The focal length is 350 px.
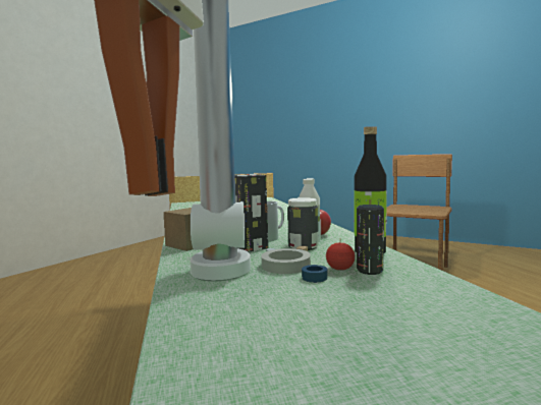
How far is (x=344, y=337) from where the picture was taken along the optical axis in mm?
464

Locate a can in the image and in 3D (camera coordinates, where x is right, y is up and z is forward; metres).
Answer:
(370, 239), at (0.195, -0.072, 0.683)

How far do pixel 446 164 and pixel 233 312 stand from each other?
2.444m

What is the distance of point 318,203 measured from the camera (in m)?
0.954

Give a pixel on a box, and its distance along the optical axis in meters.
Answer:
(254,210), 0.888 meters

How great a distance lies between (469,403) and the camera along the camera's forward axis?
33.4 centimetres

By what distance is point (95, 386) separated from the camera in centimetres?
140.9

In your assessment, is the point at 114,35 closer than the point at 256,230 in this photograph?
Yes

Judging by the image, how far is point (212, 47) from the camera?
678mm

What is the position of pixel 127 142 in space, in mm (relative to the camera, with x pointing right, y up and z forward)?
(-87, 36, 218)

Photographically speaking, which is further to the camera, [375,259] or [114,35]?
[375,259]

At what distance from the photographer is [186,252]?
2.971ft

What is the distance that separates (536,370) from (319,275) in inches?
13.77

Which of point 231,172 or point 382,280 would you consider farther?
point 231,172

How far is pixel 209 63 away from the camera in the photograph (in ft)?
2.232

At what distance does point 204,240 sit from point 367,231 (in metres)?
0.317

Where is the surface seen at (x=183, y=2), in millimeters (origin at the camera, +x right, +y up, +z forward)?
(-60, 139, 245)

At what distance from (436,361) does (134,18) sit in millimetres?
441

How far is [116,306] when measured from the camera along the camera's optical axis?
2.148 meters
